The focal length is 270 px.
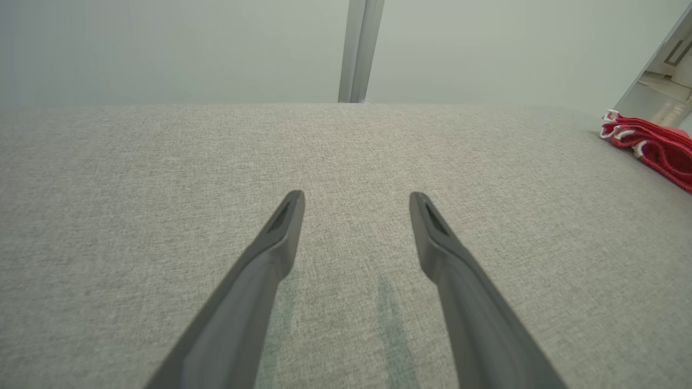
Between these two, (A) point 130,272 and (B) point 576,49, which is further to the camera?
(B) point 576,49

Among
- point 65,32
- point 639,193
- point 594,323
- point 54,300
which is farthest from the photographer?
point 65,32

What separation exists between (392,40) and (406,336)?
615 mm

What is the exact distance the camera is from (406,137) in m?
0.259

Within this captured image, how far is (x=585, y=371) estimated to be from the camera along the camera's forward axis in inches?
4.51

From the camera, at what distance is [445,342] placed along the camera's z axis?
116 mm

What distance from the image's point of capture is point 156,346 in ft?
0.326

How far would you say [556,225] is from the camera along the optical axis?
186 millimetres

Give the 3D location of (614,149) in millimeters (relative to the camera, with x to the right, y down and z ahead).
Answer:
(355, -47, 330)

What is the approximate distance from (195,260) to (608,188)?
0.346 m

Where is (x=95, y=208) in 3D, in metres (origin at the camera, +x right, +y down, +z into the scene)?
(-0.140, 0.013, 0.143)

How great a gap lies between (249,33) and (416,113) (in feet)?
1.208

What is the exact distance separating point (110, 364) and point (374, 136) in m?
0.228

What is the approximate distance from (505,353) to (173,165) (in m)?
0.205

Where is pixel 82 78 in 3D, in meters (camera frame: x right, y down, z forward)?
(-0.472, -0.193, 0.452)

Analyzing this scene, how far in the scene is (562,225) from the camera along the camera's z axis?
0.187 meters

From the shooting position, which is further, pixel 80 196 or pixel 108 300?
pixel 80 196

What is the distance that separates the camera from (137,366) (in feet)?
0.307

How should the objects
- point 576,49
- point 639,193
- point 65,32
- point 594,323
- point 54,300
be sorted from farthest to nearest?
1. point 576,49
2. point 65,32
3. point 639,193
4. point 594,323
5. point 54,300

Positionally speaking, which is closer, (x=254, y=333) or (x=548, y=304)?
(x=254, y=333)

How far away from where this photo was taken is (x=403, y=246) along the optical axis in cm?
15.2

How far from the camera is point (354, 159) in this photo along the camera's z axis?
0.215m

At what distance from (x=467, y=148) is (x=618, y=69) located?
1036 mm
